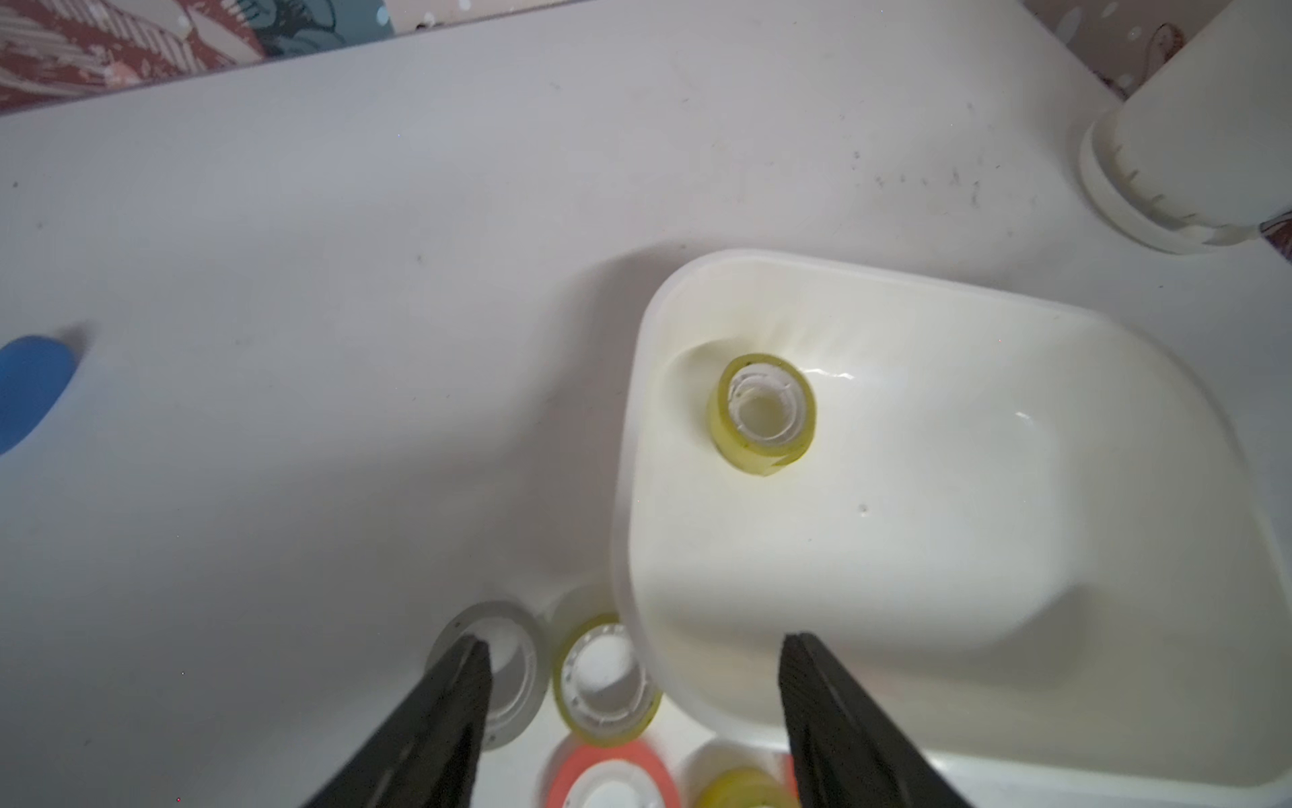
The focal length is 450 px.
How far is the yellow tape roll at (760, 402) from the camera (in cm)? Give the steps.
Actual size ≈ 4.6 cm
Edges: (713, 391), (812, 439)
Size in pixels = √((812 − 713)² + (439 − 391)²) = 110 px
Depth = focal length × actual size / size in pixels = 450 × 4.6 / 110 = 18.8 cm
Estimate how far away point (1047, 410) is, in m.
0.240
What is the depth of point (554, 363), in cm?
23.7
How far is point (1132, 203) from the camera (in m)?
0.302
